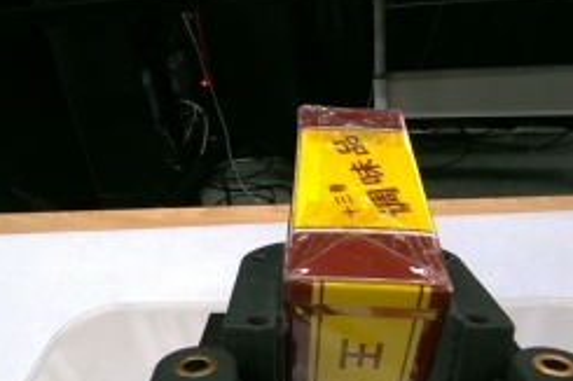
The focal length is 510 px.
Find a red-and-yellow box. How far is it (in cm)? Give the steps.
Pixel: (366, 272)
Endpoints: (291, 327), (438, 327)
Apparent size = 438 - 291 = 147 px
Physical size ≈ 2.4 cm
Distance = focal length · physical size / apparent size = 510 · 2.4 / 147 = 8.3 cm
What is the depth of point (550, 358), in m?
0.073
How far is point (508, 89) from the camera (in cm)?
158.3
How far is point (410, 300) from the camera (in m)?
0.079
